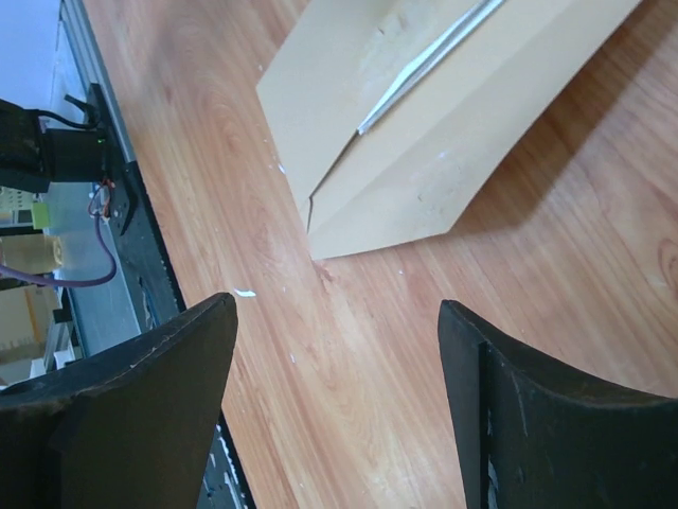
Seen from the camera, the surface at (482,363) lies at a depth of 0.09 m.
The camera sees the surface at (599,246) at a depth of 0.15 m.
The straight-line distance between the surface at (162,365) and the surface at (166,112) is 0.39 m.
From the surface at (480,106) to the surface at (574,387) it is 0.14 m.
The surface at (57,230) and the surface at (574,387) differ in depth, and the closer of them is the surface at (574,387).
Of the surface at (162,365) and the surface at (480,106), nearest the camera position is the surface at (162,365).
